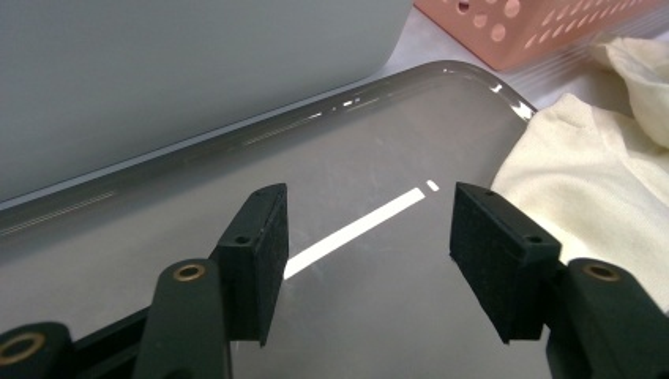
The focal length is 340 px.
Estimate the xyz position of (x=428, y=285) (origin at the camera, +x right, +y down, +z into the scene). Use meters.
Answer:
(0.036, 0.037, 0.131)

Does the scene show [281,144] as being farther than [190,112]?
Yes

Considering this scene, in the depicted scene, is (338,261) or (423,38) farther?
(423,38)

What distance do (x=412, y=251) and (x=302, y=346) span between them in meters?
0.056

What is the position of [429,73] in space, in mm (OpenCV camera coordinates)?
(57, -68, 202)

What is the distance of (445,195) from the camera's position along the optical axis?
156 mm

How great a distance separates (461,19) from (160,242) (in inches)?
8.54

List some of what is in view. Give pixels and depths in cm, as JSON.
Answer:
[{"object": "cream sock", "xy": [586, 176], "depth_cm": 15.3}, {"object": "bare tray", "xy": [355, 158], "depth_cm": 15.9}]

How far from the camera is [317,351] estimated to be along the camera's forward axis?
0.112m

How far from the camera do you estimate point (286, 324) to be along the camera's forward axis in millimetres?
115

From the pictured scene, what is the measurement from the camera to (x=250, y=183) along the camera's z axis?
0.468ft

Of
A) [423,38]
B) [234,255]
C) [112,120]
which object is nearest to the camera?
[234,255]

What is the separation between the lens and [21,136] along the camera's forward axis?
104mm

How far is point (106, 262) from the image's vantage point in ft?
0.382

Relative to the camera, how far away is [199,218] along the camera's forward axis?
0.430 feet

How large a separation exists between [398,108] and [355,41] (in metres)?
0.042

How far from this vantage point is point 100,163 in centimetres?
13.0

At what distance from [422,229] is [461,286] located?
0.027m
